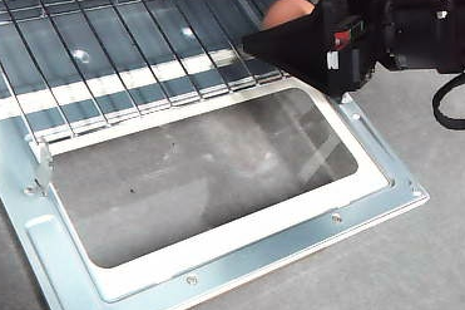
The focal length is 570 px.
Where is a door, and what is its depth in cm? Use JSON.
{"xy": [207, 239], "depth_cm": 36.6}
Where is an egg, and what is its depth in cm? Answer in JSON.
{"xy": [288, 13], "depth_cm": 42.8}
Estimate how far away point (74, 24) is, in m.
0.472
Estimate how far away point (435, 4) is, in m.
0.336
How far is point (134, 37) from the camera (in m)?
0.480
